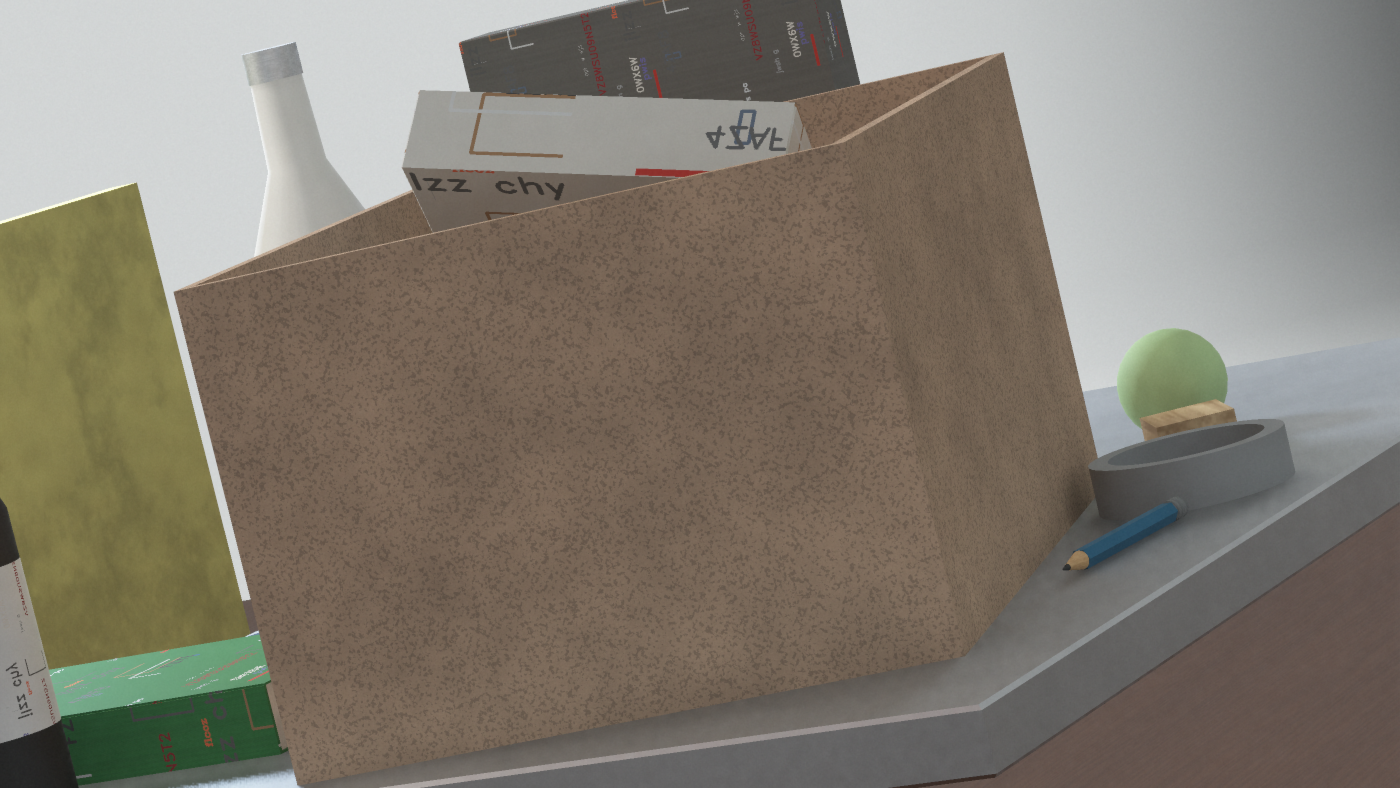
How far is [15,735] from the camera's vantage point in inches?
86.68

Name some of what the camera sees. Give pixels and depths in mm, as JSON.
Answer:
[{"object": "pencil", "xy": [1127, 534], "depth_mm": 2245}]

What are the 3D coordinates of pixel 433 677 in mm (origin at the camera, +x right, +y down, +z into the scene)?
(-114, 121, 2125)

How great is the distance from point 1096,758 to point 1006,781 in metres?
0.096

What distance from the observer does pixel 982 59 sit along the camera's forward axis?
241.2 cm

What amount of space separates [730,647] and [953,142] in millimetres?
300

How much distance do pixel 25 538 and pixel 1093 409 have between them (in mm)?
660

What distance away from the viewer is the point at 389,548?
2.120 meters

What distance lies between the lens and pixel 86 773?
2287 millimetres

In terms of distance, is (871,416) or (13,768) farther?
(13,768)

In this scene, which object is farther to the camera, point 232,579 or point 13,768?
point 232,579

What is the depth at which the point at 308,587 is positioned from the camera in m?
2.131

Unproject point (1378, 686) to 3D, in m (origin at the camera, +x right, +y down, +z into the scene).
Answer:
(0.697, 0.301, 5.112)

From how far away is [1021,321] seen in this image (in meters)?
2.336

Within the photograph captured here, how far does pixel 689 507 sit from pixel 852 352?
97 millimetres

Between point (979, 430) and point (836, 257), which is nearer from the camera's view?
point (836, 257)

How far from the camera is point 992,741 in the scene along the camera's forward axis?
1.957 m

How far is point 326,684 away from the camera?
84.10 inches
